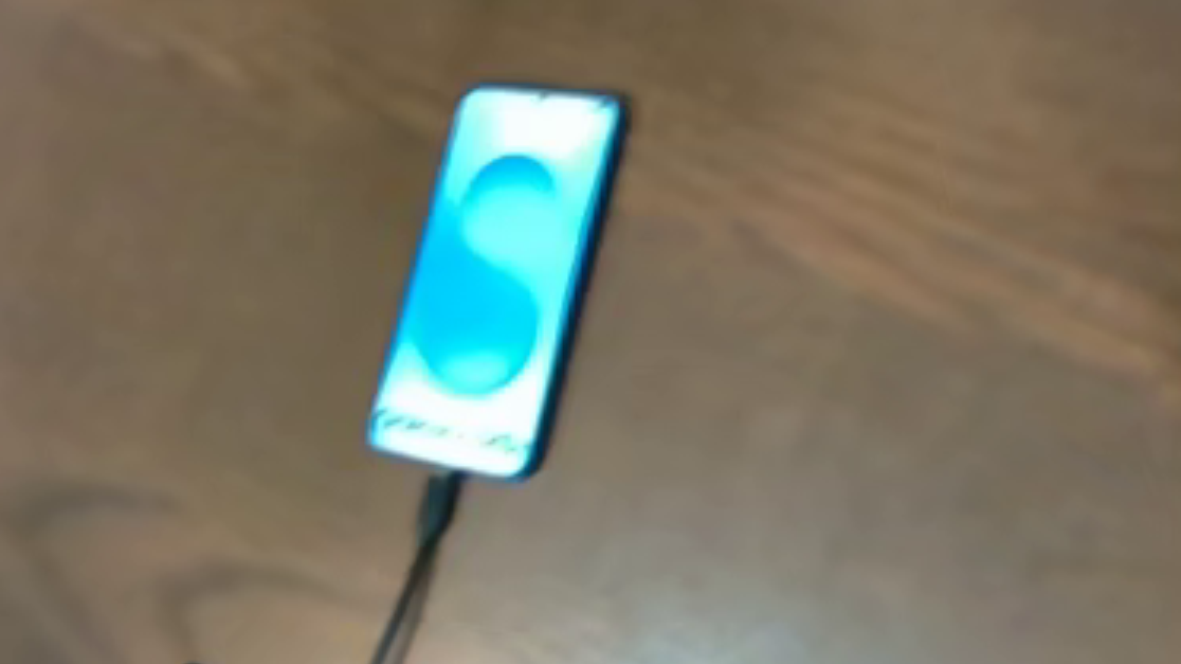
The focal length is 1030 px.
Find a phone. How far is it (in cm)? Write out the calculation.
Pixel: (531, 154)
Edge pixels: (449, 464), (545, 89)
Span in the image = sqrt((545 - 449)^2 + (464 - 89)^2) = 387 px
Real span: about 15.8 cm
Depth = focal length * real span / span in the image = 1030 * 15.8 / 387 = 42.1 cm
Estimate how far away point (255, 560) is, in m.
0.426
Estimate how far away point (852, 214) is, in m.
0.392
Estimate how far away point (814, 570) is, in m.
0.369
